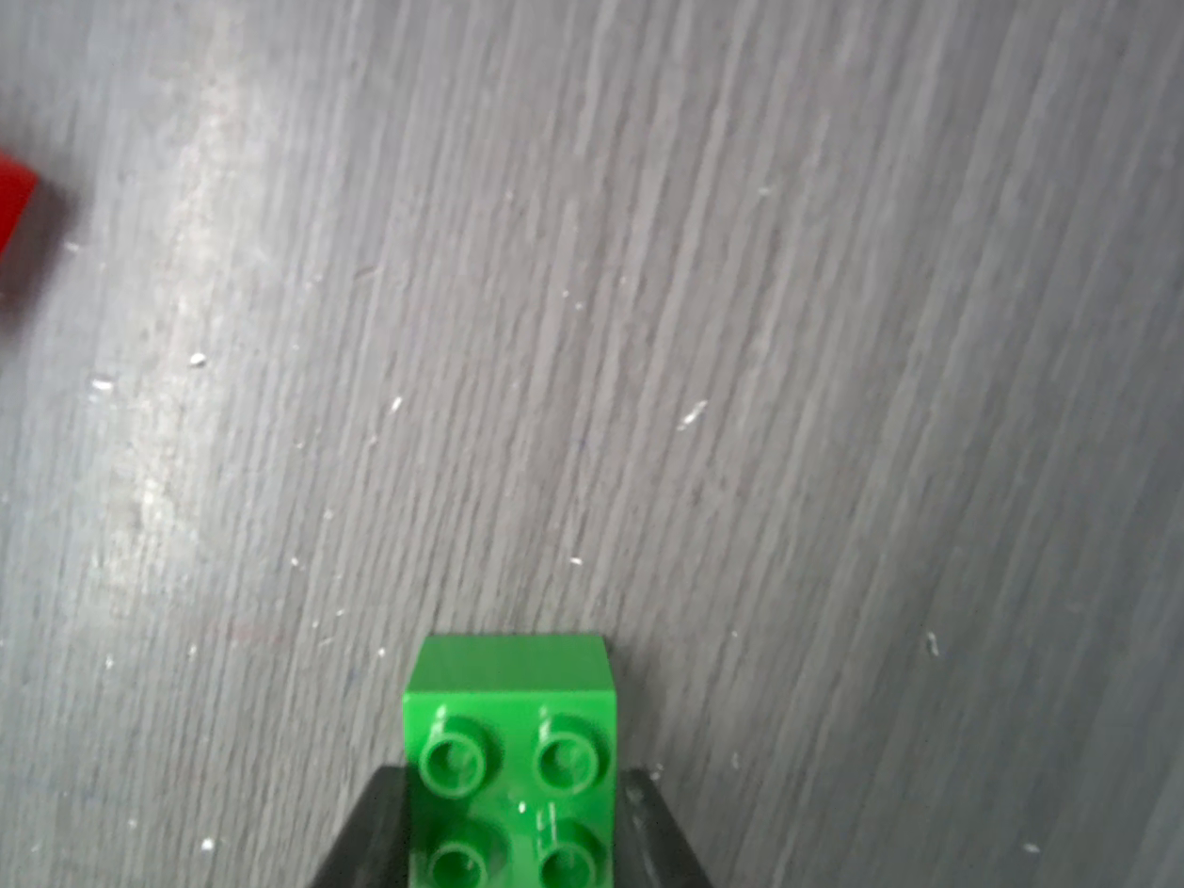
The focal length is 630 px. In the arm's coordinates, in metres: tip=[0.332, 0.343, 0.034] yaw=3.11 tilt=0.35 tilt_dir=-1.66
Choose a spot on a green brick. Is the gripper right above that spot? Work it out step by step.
Green brick: at (508, 701)
Going straight down, the gripper lands at: (540, 798)
Offset right in the picture ≈ -0.005 m
Offset up in the picture ≈ 0.017 m
Picture right, in the arm's axes = (cos(yaw), sin(yaw)) = (cos(3.11), sin(3.11)) = (-1.000, 0.032)
Picture up, in the arm's axes = (-sin(yaw), cos(yaw)) = (-0.032, -1.000)
Move = offset right · picture right + offset up · picture up = -0.005 · (-1.000, 0.032) + 0.017 · (-0.032, -1.000) = (0.004, -0.017) m
New position = tip + move = (0.332, 0.343) + (0.004, -0.017) = (0.336, 0.326) m
Length of the move = √(0.004² + (-0.017)²) = 0.017 m
Lined up (within 0.02 m)? 0.017 < 0.02, so yes
